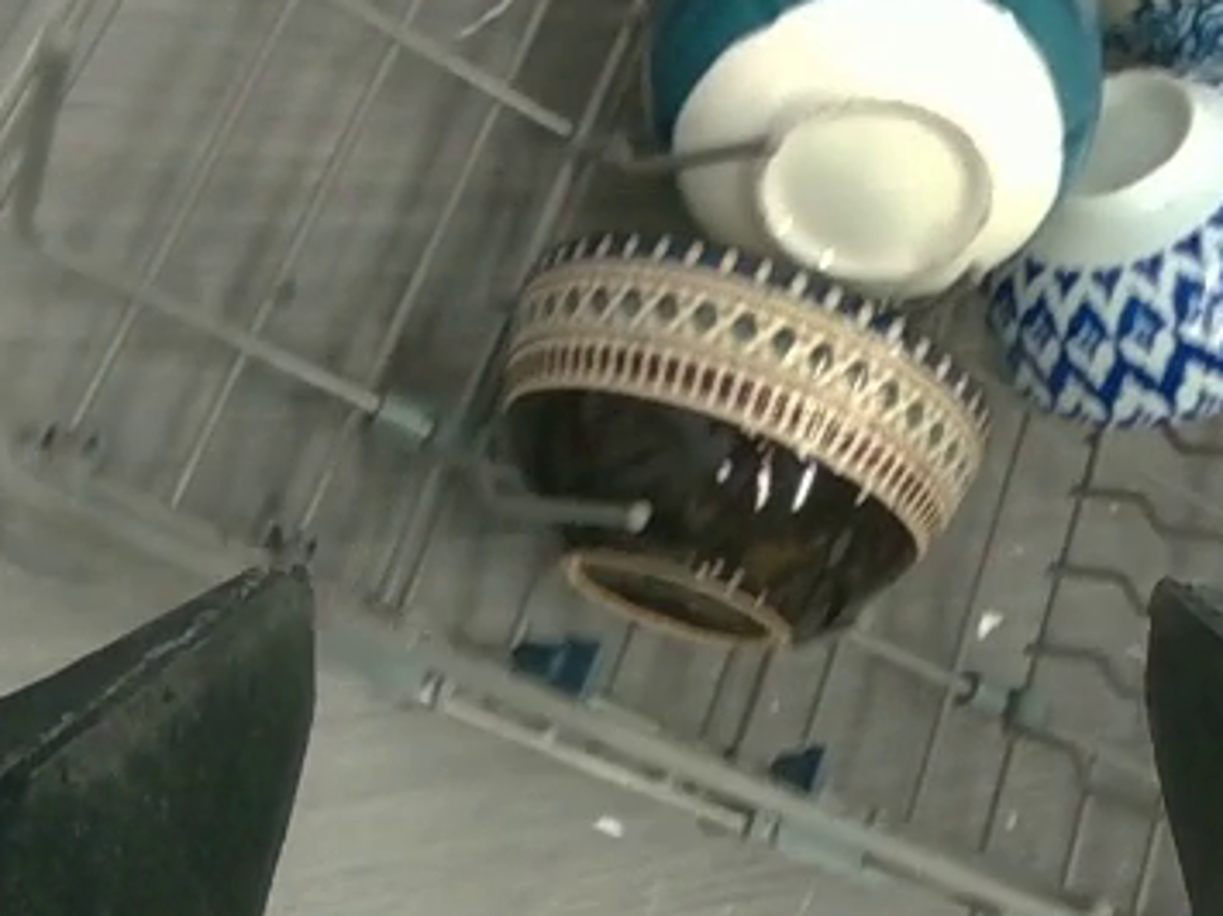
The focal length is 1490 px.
[request] What's the grasp width for the dark brown ribbed bowl @ (738, 428), in inches?
[reply] Close to 3.9 in.
[request] Camera-to-dark brown ribbed bowl @ (738, 428) range, in inches?
[reply] Roughly 11.5 in.
